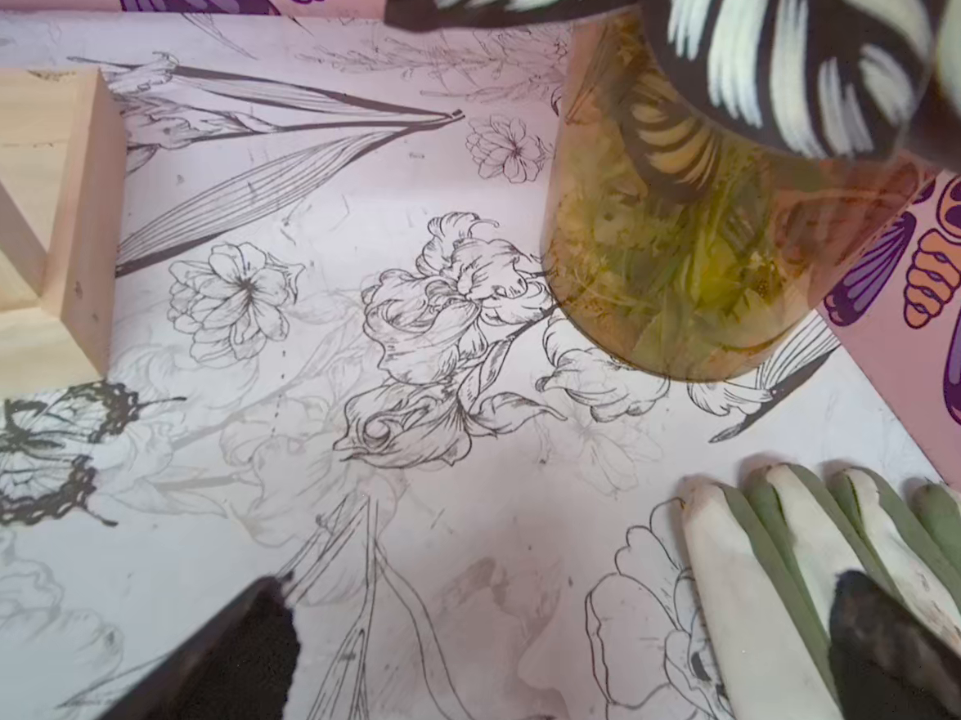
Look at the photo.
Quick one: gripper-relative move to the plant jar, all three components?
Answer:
Travel 5.5 cm to the right, 1.3 cm up and 13.6 cm forward.
